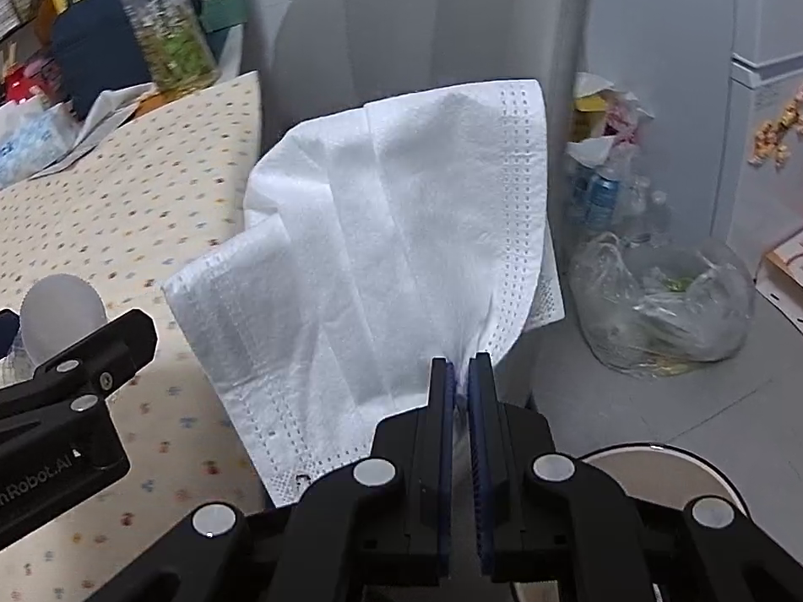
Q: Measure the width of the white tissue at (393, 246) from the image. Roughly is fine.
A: 7 cm
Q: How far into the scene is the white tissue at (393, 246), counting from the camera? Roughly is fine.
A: 12 cm
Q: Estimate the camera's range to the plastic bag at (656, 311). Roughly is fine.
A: 90 cm
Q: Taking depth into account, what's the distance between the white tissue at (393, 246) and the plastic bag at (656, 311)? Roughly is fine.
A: 88 cm
